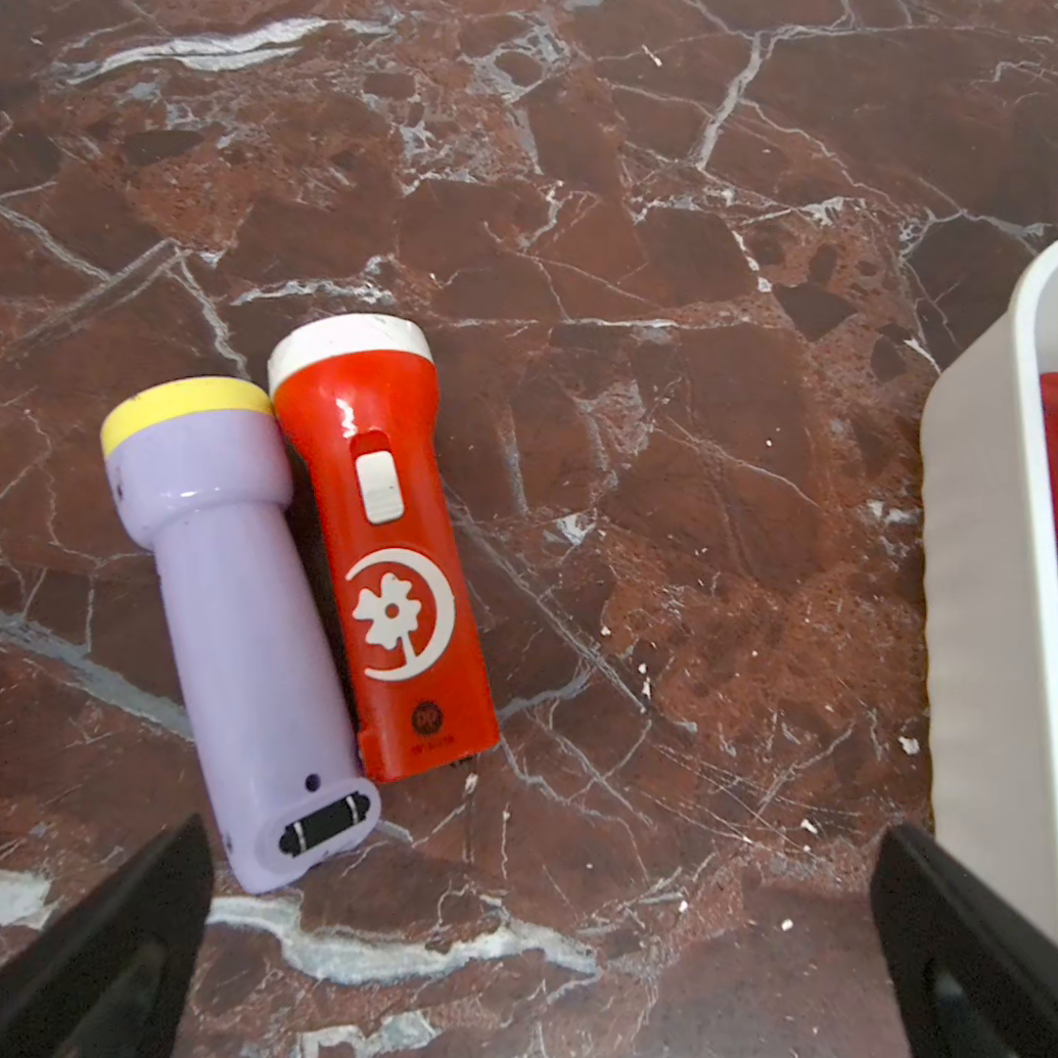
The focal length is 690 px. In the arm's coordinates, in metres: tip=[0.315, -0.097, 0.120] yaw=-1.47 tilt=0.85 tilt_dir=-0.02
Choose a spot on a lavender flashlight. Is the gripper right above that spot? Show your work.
Lavender flashlight: pixel (198, 470)
Spot straight below the gripper: (487, 812)
Offset right in the image: about -0.079 m
Offset up in the image: about 0.078 m
Image right, in the arm's axes = (cos(yaw), sin(yaw)) = (cos(-1.47), sin(-1.47)) = (0.101, -0.995)
Image up, in the arm's axes = (-sin(yaw), cos(yaw)) = (0.995, 0.101)
Move = offset right * image right + offset up * image up = -0.079 * (0.101, -0.995) + 0.078 * (0.995, 0.101) = (0.070, 0.086) m
Target = tip + move = (0.315, -0.097) + (0.070, 0.086) = (0.385, -0.011) m
Distance to move = sqrt(0.070^2 + 0.086^2) = 0.111 m
Lined up (within 0.02 m)? 0.111 >= 0.02, so no
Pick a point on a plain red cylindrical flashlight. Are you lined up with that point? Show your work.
Plain red cylindrical flashlight: pixel (355, 385)
Spot straight below the gripper: (487, 812)
Offset right in the image: about -0.041 m
Offset up in the image: about 0.102 m
Image right, in the arm's axes = (cos(yaw), sin(yaw)) = (cos(-1.47), sin(-1.47)) = (0.101, -0.995)
Image up, in the arm's axes = (-sin(yaw), cos(yaw)) = (0.995, 0.101)
Move = offset right * image right + offset up * image up = -0.041 * (0.101, -0.995) + 0.102 * (0.995, 0.101) = (0.097, 0.051) m
Target = tip + move = (0.315, -0.097) + (0.097, 0.051) = (0.412, -0.046) m
Distance to move = sqrt(0.097^2 + 0.051^2) = 0.110 m
Lined up (within 0.02 m)? 0.110 >= 0.02, so no
